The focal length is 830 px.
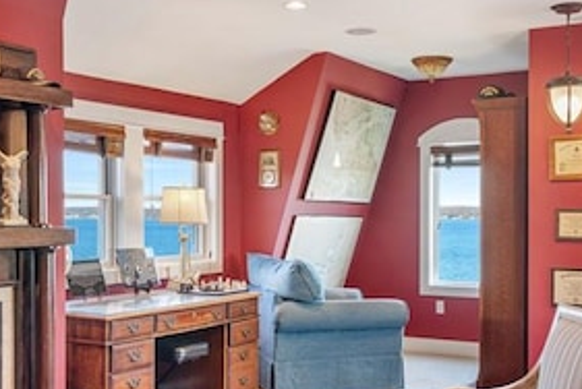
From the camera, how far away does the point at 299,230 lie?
7013 millimetres

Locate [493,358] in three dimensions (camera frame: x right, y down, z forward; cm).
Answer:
(142, 115, 571)

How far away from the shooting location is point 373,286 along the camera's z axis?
803 centimetres

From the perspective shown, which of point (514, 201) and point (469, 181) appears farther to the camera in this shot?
point (469, 181)

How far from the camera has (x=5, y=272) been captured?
3.64 meters

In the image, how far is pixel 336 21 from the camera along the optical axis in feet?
17.7

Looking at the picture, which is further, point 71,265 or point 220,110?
point 220,110

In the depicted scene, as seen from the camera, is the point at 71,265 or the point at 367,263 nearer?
the point at 71,265

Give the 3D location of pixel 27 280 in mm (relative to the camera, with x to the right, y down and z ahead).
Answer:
(-1169, 386, 3710)

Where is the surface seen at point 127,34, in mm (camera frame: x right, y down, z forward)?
(-1022, -997, 5325)

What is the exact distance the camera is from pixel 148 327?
15.1 feet

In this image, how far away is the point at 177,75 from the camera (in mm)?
6136

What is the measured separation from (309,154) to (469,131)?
164cm

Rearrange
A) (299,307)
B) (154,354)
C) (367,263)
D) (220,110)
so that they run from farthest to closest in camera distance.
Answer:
1. (367,263)
2. (220,110)
3. (299,307)
4. (154,354)

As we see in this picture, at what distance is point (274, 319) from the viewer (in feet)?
18.3

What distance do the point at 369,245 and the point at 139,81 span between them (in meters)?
3.03

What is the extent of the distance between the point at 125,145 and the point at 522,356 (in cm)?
313

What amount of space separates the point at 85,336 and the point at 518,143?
3.17 meters

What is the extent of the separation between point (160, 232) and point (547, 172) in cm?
287

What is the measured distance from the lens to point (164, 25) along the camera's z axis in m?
5.34

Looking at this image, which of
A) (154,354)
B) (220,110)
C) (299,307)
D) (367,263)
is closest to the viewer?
(154,354)

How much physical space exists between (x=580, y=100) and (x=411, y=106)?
9.28 feet

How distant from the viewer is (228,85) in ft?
21.6
